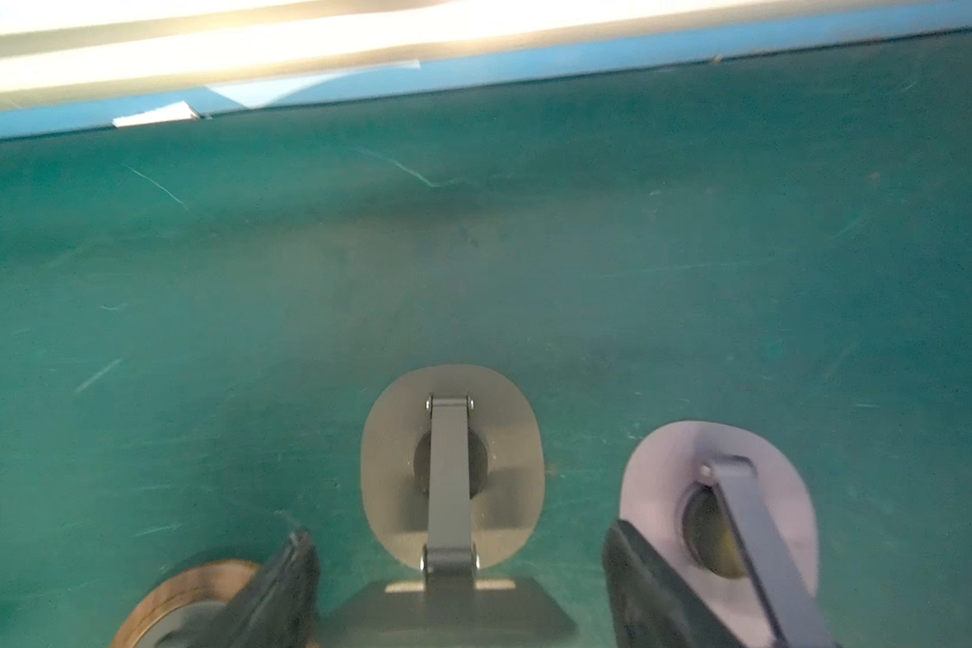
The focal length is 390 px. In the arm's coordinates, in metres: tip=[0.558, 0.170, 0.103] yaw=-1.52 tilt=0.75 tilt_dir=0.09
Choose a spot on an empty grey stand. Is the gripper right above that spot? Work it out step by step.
Empty grey stand: at (450, 485)
Spot straight below the gripper: (453, 513)
Gap right in the picture ~ -0.002 m
Gap up in the picture ~ 0.009 m
Picture right, in the arm's axes = (cos(yaw), sin(yaw)) = (cos(-1.52), sin(-1.52)) = (0.051, -0.999)
Picture up, in the arm's axes = (-sin(yaw), cos(yaw)) = (0.999, 0.051)
Move = gap right * picture right + gap up * picture up = -0.002 * (0.051, -0.999) + 0.009 * (0.999, 0.051) = (0.009, 0.002) m
Target = tip + move = (0.558, 0.170) + (0.009, 0.002) = (0.567, 0.172) m
Distance to move = sqrt(0.009**2 + 0.002**2) = 0.009 m
Lined up (within 0.02 m)? 0.009 < 0.02, so yes
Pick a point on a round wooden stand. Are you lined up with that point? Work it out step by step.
Round wooden stand: at (171, 605)
Spot straight below the gripper: (453, 513)
Gap right in the picture ~ -0.115 m
Gap up in the picture ~ -0.036 m
Picture right, in the arm's axes = (cos(yaw), sin(yaw)) = (cos(-1.52), sin(-1.52)) = (0.051, -0.999)
Picture up, in the arm's axes = (-sin(yaw), cos(yaw)) = (0.999, 0.051)
Move = gap right * picture right + gap up * picture up = -0.115 * (0.051, -0.999) + (-0.036) * (0.999, 0.051) = (-0.042, 0.113) m
Target = tip + move = (0.558, 0.170) + (-0.042, 0.113) = (0.516, 0.283) m
Distance to move = sqrt((-0.042)**2 + 0.113**2) = 0.121 m
Lined up (within 0.02 m)? 0.121 >= 0.02, so no
